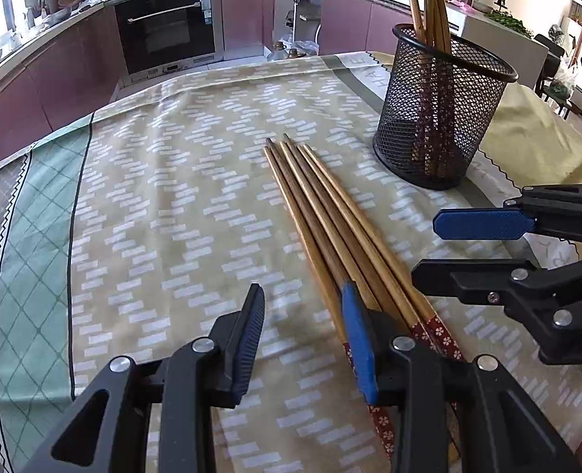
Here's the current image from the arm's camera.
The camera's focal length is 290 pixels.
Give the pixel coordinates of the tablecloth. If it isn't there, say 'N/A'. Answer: column 162, row 196
